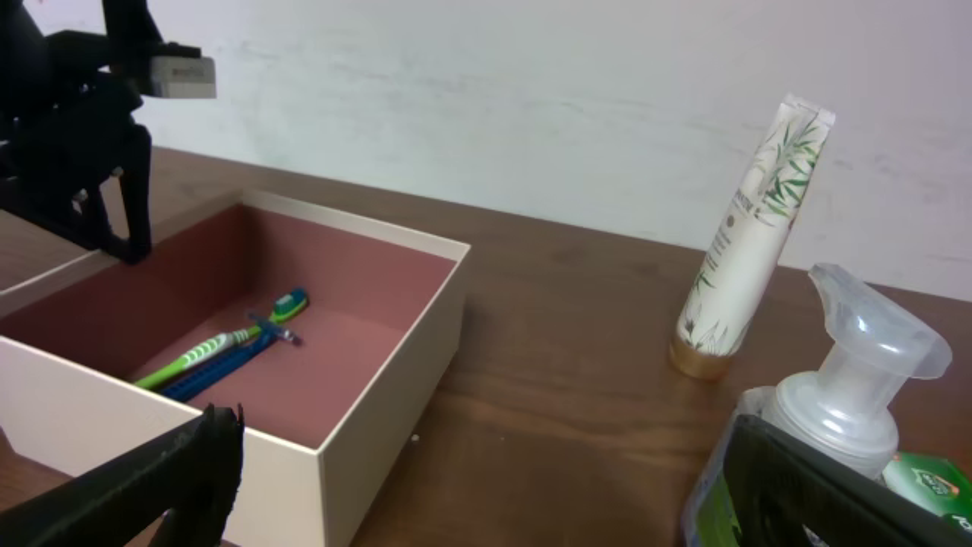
<question>How far do I shift left or right to line up with the bottle at (825, 404)? Answer in centimetres. Just the number. Positive means right.</question>
<answer>+13.0</answer>
<question>Report the distance the bottle at (825, 404) lies ahead of the fingertips along the gripper's heading. Answer in centimetres. Just the number.</question>
<answer>7.6</answer>
<question>Quick one: fingertip distance to the toothbrush at (292, 303)? Answer in centimetres. Just the number.</question>
<answer>32.9</answer>
